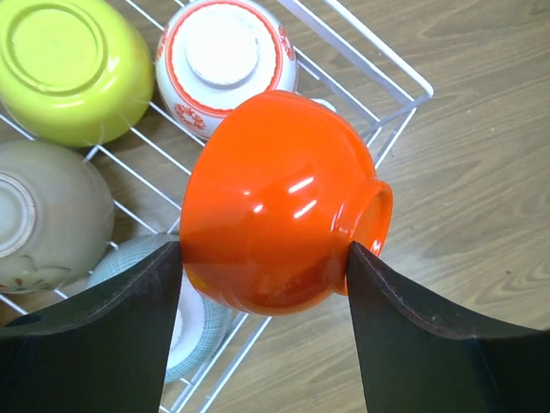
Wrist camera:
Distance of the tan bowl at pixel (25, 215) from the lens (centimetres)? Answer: 22.5 cm
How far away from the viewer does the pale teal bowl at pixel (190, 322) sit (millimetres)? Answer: 253 mm
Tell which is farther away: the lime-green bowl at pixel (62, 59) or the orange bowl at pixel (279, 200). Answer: The lime-green bowl
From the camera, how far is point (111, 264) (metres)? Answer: 0.255 m
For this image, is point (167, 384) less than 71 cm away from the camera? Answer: Yep
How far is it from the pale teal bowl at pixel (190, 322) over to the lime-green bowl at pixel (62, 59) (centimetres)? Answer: 19.1 cm
